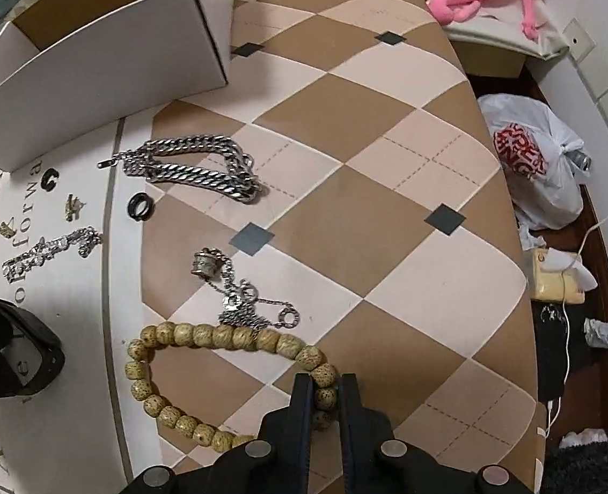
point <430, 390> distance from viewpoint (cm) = 11.7
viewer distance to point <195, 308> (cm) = 13.3
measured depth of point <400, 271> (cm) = 13.1
